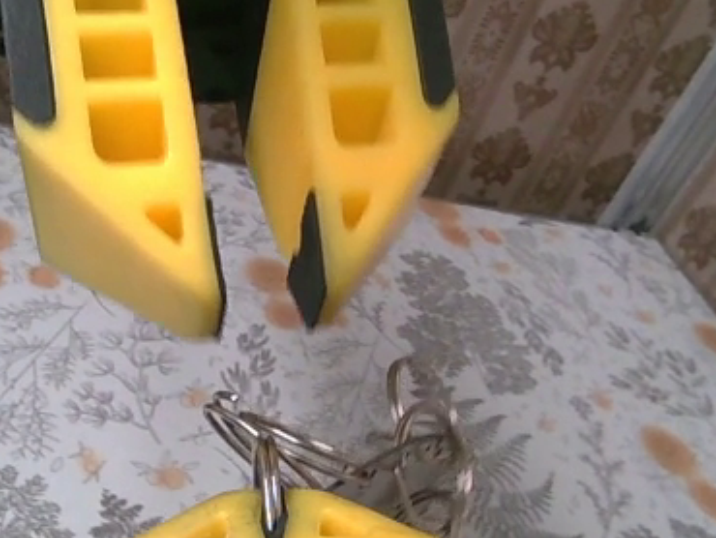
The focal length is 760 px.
Query: between the spot at pixel (31, 403) and the spot at pixel (492, 302) which is further from camera
Answer in a sentence.
Result: The spot at pixel (492, 302) is further.
Query: Any idea how far the spot at pixel (33, 275) is from the spot at pixel (492, 302) in centimetres? Tell me briefly.
Result: Estimated: 35.6 centimeters.
Query: Guess how far the spot at pixel (33, 275) is from the lens. (Unit: centimetres) Tell me briefly.
Result: Depth: 47.3 centimeters.
